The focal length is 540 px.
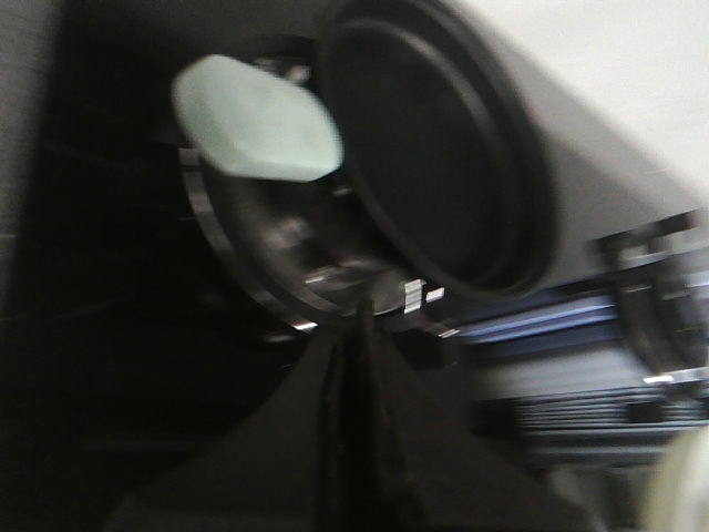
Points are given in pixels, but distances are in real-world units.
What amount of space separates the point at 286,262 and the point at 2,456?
0.133 meters

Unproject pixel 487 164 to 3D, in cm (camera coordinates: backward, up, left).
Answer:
(-31.9, 4.5, -7.8)

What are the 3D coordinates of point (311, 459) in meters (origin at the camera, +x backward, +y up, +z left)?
(-0.066, -0.026, 0.005)

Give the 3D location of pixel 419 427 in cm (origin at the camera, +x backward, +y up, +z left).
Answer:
(-7.6, -2.6, -0.9)

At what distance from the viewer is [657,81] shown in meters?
0.637

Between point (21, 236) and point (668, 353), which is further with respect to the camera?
point (668, 353)

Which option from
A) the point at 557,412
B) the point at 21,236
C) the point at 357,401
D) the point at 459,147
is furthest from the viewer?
the point at 557,412

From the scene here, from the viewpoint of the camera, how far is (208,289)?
24.6cm

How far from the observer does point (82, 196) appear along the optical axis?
0.221 m

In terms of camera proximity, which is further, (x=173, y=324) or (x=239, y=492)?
(x=173, y=324)

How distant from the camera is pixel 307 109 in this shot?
0.173 m

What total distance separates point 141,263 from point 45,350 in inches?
1.94

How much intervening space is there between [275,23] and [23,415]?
0.823 ft

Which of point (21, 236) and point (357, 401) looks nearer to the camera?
point (357, 401)

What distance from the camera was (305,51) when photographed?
0.319m

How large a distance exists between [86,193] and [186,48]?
10.1 cm

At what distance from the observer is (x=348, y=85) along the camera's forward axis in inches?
10.53

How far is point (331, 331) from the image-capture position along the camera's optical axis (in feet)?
0.391

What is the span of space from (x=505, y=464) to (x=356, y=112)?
22.0 cm

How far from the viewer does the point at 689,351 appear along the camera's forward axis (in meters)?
0.521

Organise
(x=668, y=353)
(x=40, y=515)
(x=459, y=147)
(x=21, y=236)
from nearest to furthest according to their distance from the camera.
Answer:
(x=40, y=515) < (x=21, y=236) < (x=459, y=147) < (x=668, y=353)

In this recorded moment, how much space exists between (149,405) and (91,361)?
0.028 meters

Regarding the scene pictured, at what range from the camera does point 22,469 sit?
0.181 metres
